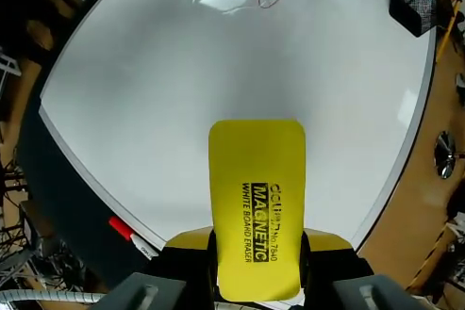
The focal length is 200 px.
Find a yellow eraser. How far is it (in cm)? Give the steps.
Location: (257, 155)
Opposite edges: (212, 210), (303, 210)
Apparent size = 303 − 212 = 91 px
Physical size ≈ 4.3 cm
Distance from the camera = focal length × physical size ÷ apparent size = 200 × 4.3 ÷ 91 = 9.5 cm
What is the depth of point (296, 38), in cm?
21.7
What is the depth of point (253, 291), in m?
0.085
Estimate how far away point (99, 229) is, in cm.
19.6
